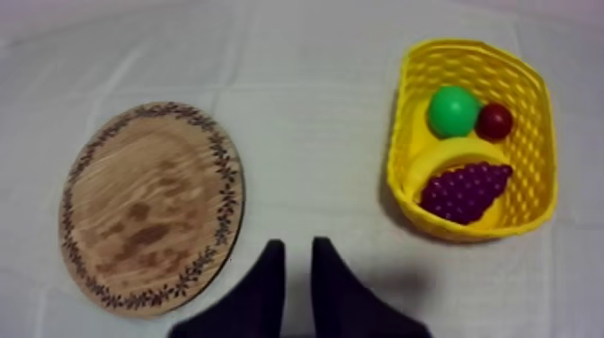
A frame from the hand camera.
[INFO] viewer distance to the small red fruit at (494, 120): 15 in
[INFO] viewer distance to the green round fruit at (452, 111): 15 in
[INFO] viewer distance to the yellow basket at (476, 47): 14 in
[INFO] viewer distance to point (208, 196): 17 in
